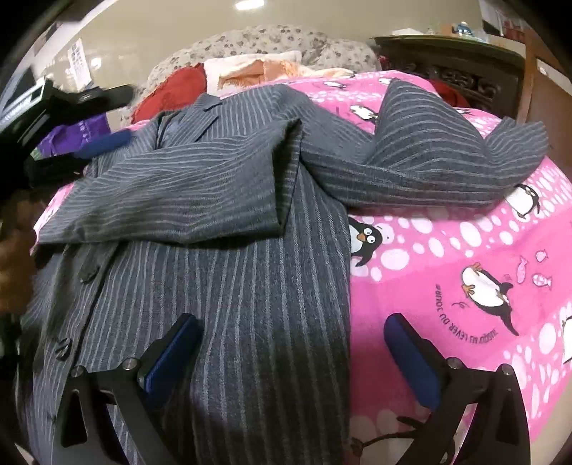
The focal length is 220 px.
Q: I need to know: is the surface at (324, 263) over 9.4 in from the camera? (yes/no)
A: No.
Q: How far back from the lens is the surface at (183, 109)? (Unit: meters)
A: 0.304 m from the camera.
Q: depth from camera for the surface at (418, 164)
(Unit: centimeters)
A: The surface at (418, 164) sits about 12.7 cm away.
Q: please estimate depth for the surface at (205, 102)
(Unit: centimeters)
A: It's 28.6 cm away.
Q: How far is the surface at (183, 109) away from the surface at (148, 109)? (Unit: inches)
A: Straight line: 25.9 in.
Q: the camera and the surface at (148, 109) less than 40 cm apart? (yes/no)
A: No.
